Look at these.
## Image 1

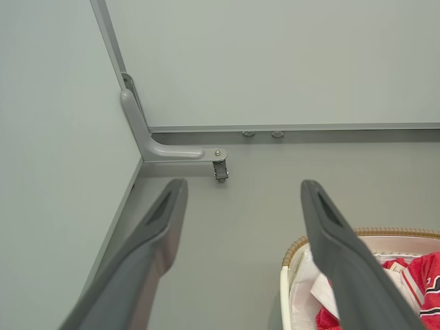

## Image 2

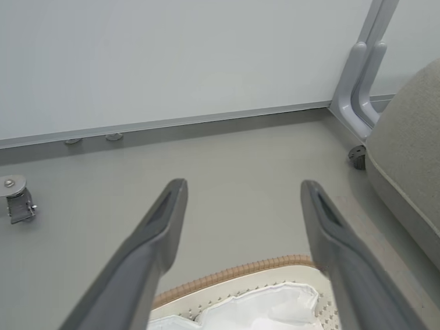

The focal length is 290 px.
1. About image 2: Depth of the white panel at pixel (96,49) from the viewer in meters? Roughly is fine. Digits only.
0.49
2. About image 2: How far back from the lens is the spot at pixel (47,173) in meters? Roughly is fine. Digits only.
0.60
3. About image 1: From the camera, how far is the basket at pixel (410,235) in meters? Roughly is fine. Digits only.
0.41
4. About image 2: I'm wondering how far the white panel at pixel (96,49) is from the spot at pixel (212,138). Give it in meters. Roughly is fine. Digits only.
0.32
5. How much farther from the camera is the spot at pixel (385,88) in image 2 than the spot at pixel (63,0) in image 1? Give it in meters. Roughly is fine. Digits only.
0.37
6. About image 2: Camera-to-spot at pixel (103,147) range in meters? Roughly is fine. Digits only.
0.66
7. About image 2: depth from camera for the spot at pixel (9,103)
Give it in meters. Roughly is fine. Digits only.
0.50
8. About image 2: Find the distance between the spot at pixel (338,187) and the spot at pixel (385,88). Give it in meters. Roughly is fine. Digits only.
0.37
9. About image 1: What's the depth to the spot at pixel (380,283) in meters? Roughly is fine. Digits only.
0.06
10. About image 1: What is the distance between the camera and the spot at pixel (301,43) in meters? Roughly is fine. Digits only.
0.62
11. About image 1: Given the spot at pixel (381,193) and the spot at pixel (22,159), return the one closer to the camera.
spot at pixel (22,159)
